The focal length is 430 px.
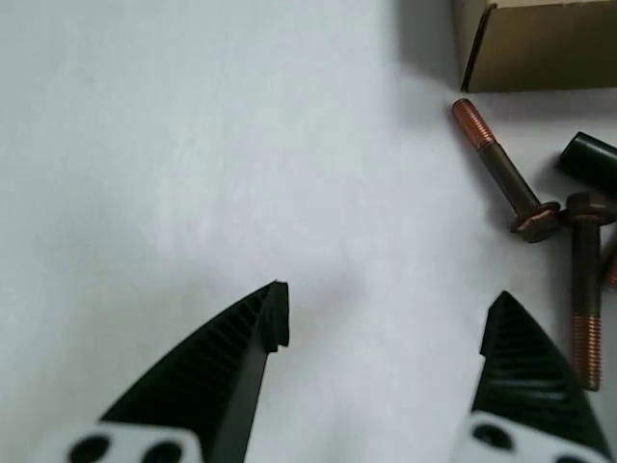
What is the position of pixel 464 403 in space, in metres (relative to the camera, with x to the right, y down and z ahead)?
(0.059, 0.065, 0.165)

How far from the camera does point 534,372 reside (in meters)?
0.09

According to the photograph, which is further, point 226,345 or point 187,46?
point 187,46

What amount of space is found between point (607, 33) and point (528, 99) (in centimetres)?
4.1

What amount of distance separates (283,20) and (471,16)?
0.11 meters

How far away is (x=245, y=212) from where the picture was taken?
0.21 m

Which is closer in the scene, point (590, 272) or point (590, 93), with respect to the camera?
point (590, 272)

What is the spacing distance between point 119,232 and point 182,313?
56 mm

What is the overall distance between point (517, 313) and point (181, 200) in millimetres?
161

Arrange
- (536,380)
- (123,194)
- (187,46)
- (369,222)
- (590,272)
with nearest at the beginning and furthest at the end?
(536,380) < (590,272) < (369,222) < (123,194) < (187,46)

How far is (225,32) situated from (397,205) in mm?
151

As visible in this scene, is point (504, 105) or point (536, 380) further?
point (504, 105)

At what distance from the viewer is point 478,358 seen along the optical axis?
0.559 feet

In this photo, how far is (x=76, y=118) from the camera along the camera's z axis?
0.813 feet

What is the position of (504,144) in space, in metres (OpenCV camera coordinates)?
(0.091, -0.041, 0.204)

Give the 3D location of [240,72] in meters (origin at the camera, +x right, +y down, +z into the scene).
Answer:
(-0.038, -0.089, 0.244)

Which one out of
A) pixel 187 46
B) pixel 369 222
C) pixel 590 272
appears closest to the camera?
pixel 590 272

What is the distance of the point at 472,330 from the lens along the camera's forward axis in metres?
0.17

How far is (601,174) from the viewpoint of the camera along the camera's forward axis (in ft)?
0.58

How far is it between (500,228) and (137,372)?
0.17m

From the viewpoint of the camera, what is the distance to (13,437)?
0.600 ft

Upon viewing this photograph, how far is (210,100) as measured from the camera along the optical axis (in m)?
0.24

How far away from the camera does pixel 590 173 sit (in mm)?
180
